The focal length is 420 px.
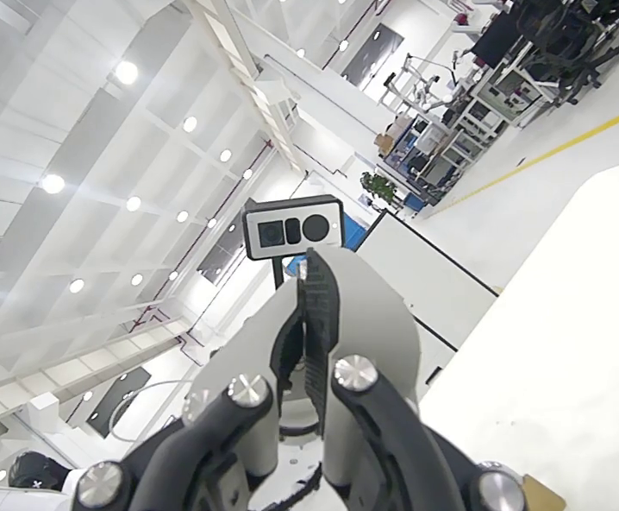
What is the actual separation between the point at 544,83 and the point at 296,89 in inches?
107.82

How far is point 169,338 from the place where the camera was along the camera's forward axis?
6.030 m

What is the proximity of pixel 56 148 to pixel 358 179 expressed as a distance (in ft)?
13.809

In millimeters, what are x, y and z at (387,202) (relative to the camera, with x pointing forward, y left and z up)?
(6291, -1219, 804)

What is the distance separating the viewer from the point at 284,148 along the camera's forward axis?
604.4 cm

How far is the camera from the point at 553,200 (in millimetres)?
2900

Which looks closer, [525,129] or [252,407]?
[252,407]

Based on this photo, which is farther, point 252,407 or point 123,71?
point 123,71

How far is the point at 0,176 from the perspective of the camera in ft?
9.923

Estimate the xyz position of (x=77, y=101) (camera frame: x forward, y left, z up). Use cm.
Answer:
(318.7, 185.9, 126.0)

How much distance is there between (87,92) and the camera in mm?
3210

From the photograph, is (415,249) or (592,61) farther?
(592,61)

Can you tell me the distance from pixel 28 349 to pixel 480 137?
21.746 ft

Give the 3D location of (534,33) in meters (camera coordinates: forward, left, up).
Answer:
(4.186, -2.252, 2.212)

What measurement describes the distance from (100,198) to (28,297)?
137.8 cm

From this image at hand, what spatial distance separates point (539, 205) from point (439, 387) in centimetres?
297.4

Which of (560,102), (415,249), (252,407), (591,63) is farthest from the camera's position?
(560,102)

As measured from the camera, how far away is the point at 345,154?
6.345 meters

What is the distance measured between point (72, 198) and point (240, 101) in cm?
254.2

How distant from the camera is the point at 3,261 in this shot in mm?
3656

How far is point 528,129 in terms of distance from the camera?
514.1 cm

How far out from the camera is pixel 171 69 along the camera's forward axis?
4.008 m

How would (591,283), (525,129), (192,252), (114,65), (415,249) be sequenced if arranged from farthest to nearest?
(192,252) > (525,129) > (114,65) > (415,249) > (591,283)
